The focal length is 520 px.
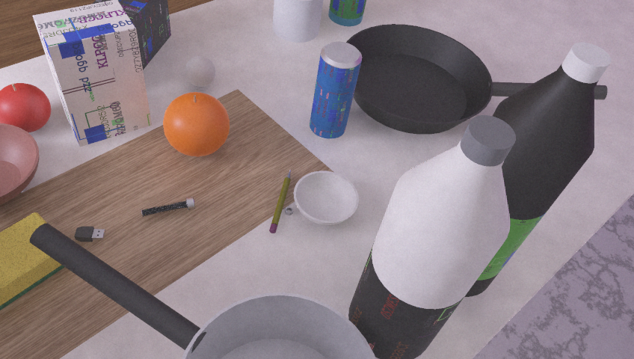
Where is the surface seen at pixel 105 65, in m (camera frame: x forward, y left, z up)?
(0.609, 0.248, 0.134)

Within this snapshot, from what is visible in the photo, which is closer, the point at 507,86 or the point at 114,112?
the point at 114,112

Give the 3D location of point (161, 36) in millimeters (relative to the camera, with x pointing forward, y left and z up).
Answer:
(813, 245, 225)

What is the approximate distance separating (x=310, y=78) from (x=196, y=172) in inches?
10.24

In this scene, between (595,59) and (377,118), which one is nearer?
(595,59)

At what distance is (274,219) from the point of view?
2.065 ft

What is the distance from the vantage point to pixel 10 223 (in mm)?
590

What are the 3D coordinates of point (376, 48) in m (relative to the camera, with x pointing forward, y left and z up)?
(0.872, -0.100, 0.219)

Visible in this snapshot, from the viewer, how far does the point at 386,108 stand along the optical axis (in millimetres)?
794

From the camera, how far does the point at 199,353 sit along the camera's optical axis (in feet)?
1.51

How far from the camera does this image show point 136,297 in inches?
17.37

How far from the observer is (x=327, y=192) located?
2.204 ft

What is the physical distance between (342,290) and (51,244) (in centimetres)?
30.2

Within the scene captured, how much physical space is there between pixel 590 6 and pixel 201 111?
2.931 ft

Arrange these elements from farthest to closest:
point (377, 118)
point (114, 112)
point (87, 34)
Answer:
point (377, 118) → point (114, 112) → point (87, 34)

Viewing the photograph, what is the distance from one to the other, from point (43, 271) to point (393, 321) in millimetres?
365

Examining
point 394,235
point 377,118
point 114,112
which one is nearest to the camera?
point 394,235

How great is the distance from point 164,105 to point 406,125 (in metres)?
0.35

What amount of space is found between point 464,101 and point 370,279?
18.83 inches

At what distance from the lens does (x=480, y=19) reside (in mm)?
1001

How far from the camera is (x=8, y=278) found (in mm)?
513

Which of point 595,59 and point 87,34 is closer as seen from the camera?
point 595,59

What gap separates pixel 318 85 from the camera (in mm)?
679
